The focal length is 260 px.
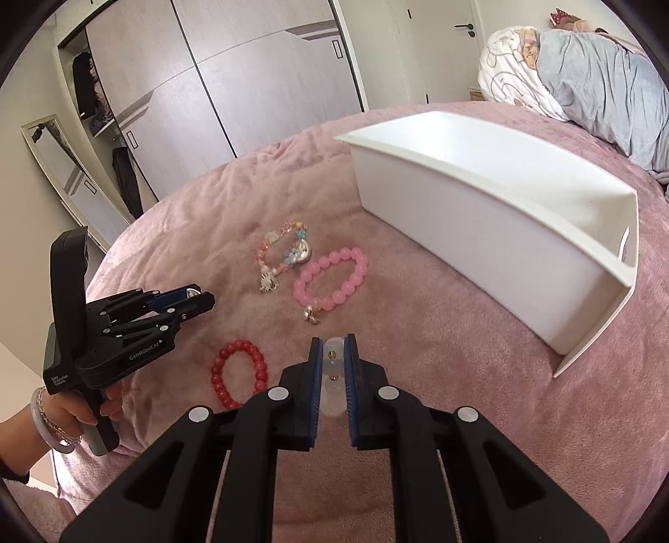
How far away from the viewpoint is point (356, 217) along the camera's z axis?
304 millimetres

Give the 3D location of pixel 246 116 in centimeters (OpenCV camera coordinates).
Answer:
(-54.9, -101.1, 131.6)

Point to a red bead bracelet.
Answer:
(238, 374)

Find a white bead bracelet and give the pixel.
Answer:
(333, 376)

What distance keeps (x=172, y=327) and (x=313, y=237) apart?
0.185 m

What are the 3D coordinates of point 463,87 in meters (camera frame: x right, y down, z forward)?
(1.054, -1.546, 1.464)

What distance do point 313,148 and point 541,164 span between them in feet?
1.293

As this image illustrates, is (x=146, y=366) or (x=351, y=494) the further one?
(x=146, y=366)

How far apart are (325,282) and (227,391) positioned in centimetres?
14.0

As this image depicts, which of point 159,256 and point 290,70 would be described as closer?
point 159,256

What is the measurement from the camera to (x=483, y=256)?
6.81 inches

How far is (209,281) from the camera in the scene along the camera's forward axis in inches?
11.24

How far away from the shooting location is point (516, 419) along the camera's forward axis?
118 mm

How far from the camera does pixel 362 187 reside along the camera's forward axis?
0.284m

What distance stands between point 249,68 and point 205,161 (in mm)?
680

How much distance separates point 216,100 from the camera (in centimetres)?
117.9

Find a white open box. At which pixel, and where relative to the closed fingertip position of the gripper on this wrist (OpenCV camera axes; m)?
(494, 213), offset (0.102, -0.078, 0.010)

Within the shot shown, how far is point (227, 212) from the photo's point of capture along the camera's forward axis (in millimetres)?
394

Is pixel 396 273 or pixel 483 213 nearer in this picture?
pixel 483 213

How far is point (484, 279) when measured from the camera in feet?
0.607

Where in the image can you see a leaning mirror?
[62,166]
